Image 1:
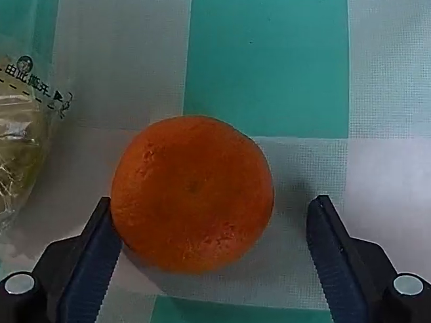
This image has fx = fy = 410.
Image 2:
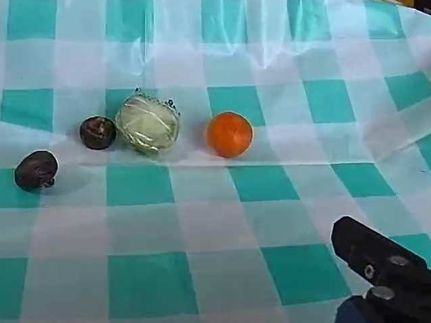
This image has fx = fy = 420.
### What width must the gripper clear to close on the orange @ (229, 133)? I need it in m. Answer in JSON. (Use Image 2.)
{"value_m": 0.044}

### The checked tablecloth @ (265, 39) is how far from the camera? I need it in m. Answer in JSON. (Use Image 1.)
{"value_m": 0.139}

